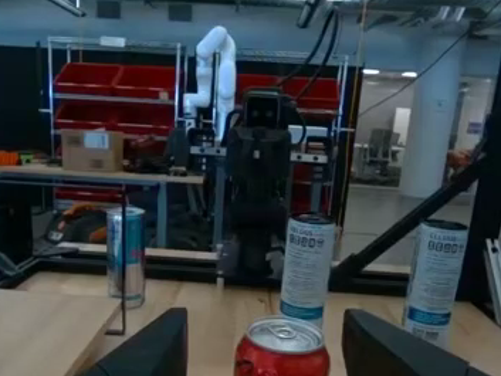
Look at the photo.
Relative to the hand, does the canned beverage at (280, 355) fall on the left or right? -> right
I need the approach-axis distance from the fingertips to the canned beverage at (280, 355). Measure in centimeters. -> 14.3 centimetres
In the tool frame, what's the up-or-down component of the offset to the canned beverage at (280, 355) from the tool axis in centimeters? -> down: 9.6 centimetres
